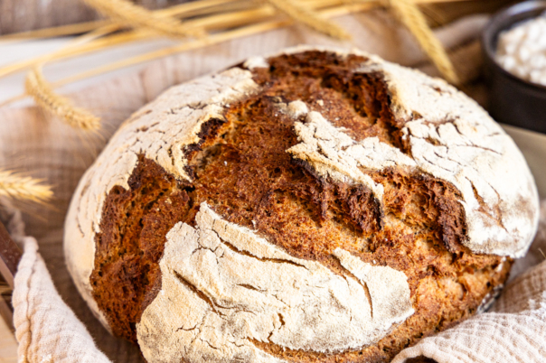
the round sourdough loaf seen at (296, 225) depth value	15.2 in
